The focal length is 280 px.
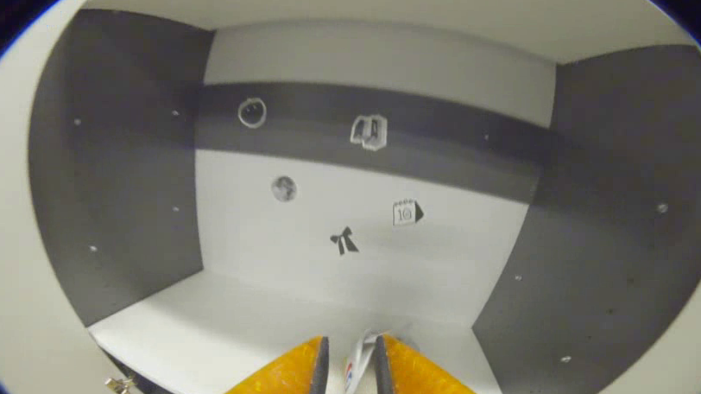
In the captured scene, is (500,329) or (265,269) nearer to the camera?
(500,329)

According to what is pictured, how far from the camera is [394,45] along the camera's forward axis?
29.7 cm

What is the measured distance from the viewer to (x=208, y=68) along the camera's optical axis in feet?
1.130

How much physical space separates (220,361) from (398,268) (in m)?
0.270

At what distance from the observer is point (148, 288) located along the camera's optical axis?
0.959 ft

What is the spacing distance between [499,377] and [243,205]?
0.439 meters

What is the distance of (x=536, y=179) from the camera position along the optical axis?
0.296 m

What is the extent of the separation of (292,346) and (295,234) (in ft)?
0.580

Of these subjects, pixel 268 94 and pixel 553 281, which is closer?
pixel 553 281

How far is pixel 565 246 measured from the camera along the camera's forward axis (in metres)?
0.203

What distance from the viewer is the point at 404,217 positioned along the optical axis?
0.350m

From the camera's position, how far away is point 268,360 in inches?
9.63

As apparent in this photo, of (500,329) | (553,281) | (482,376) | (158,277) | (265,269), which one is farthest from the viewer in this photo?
(265,269)

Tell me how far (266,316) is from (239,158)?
0.258 metres

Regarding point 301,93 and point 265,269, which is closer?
point 301,93

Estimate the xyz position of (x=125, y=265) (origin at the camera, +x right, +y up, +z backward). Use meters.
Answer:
(-0.285, -0.085, -0.252)

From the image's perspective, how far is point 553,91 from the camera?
0.260m

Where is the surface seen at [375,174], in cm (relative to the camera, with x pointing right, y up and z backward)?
(3.2, 3.3, -34.4)

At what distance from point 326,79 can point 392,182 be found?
172 millimetres

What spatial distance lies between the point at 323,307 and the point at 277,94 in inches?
14.16

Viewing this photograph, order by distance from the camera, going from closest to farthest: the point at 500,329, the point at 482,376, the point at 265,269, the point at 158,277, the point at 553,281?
the point at 553,281 → the point at 482,376 → the point at 500,329 → the point at 158,277 → the point at 265,269

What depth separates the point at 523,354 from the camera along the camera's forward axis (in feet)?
0.652

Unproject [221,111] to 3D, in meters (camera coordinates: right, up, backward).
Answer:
(-0.188, 0.150, -0.359)
